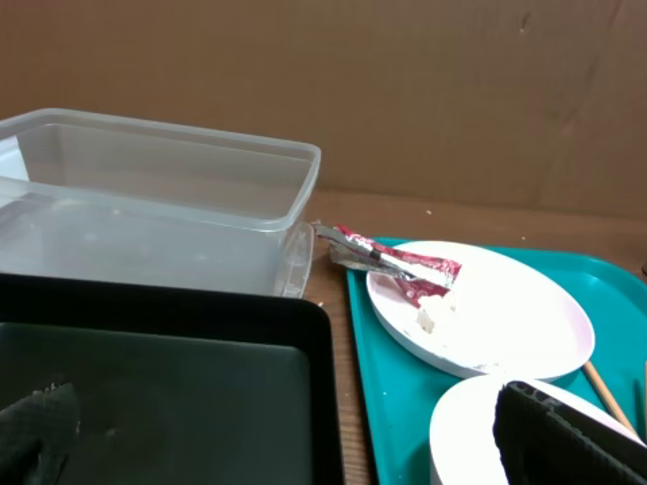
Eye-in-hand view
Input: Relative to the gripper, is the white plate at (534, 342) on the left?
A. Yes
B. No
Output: B
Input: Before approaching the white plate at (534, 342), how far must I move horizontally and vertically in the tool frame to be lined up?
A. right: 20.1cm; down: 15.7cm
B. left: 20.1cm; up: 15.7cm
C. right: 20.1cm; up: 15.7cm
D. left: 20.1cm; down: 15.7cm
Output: A
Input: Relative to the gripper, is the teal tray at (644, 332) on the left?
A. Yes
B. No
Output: B
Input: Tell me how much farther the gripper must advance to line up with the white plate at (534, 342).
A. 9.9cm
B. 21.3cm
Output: B
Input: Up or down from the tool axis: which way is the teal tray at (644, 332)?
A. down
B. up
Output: A
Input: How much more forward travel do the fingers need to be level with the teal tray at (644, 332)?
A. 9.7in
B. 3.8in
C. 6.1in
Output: A
